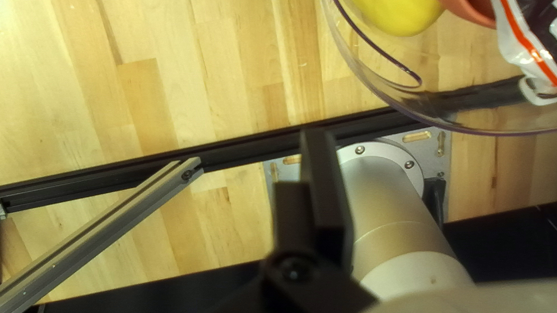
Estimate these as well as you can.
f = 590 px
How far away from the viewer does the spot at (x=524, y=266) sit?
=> 85.0 cm.
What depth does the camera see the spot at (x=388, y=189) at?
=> 50.8 cm.
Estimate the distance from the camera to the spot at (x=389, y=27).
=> 37.0 cm.
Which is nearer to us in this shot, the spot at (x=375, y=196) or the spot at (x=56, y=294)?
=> The spot at (x=375, y=196).
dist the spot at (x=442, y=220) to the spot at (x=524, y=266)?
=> 27.1 cm.
